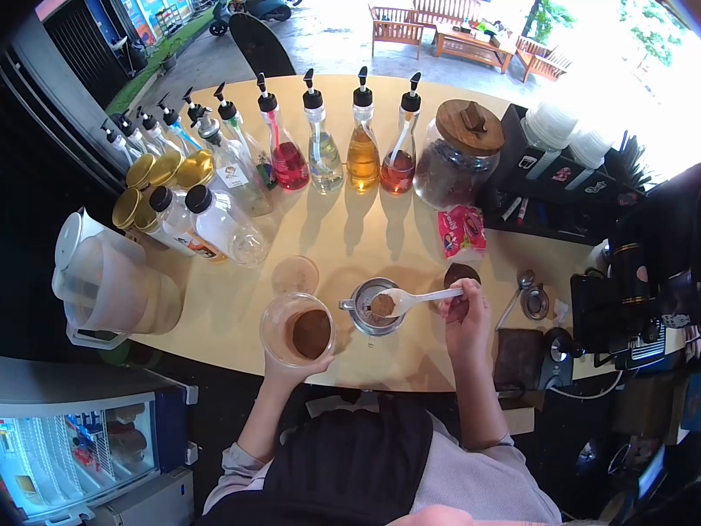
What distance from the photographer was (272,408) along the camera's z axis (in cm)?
38.2

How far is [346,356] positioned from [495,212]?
1.395 ft

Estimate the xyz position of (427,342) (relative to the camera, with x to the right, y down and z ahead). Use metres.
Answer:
(0.146, 0.151, 0.484)

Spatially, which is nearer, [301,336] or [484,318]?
[484,318]

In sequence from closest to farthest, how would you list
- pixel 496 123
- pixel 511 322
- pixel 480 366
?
pixel 480 366 → pixel 496 123 → pixel 511 322

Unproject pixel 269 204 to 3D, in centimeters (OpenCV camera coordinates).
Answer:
(-17.9, -12.9, 56.7)

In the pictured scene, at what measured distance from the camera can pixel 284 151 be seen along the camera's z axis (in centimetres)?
50.5

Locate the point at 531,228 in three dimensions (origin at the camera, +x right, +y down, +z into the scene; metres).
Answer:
(0.428, -0.084, 0.530)

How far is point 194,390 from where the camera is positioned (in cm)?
132.3

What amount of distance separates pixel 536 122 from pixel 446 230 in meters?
0.287

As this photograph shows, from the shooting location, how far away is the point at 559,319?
459 mm

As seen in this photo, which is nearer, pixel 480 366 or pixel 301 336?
pixel 480 366

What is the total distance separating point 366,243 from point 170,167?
1.418 ft

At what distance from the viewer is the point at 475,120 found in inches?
14.12

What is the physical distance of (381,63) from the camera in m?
2.566

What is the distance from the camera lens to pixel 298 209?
22.41 inches

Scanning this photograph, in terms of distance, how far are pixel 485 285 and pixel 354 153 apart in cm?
37.4

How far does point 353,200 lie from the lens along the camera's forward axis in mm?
571

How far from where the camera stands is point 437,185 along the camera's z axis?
498 mm

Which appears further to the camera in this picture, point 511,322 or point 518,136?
point 511,322

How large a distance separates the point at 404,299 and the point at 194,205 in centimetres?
31.5

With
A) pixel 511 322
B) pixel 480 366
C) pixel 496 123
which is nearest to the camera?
pixel 480 366

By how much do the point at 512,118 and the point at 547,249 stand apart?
1.106 feet
